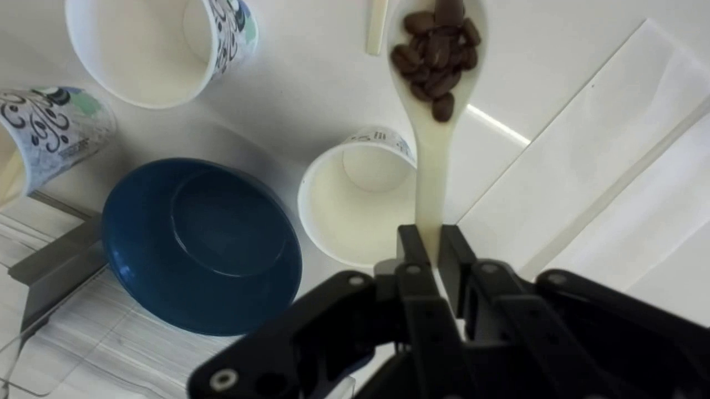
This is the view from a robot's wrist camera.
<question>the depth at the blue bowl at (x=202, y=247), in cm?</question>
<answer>41.3 centimetres.</answer>
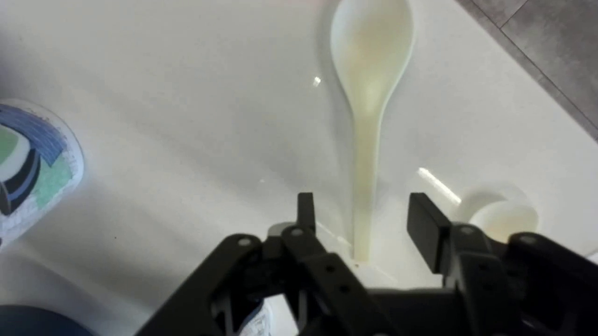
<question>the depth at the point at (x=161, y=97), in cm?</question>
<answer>17.7 centimetres.</answer>
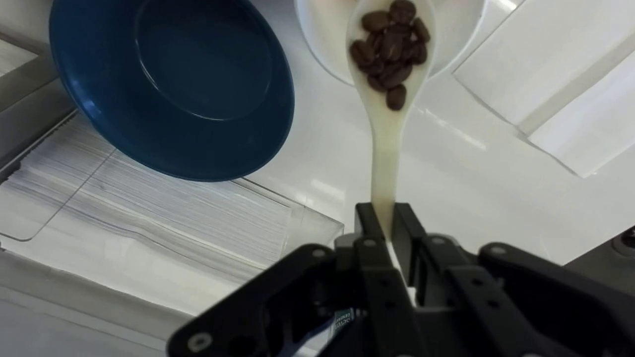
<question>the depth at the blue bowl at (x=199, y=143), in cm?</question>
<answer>33.3 centimetres.</answer>
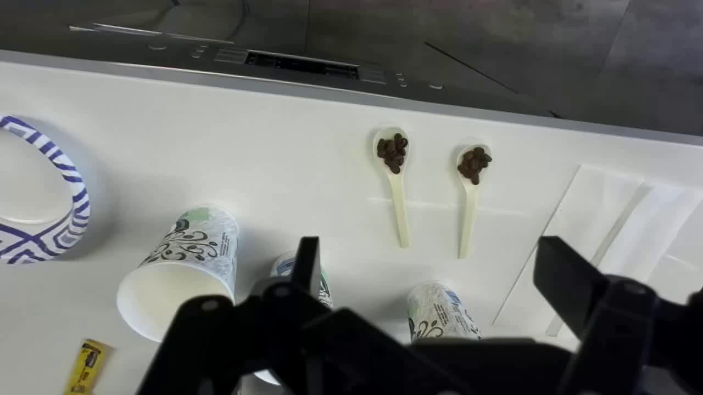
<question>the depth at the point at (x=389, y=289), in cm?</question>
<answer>48.2 centimetres.</answer>
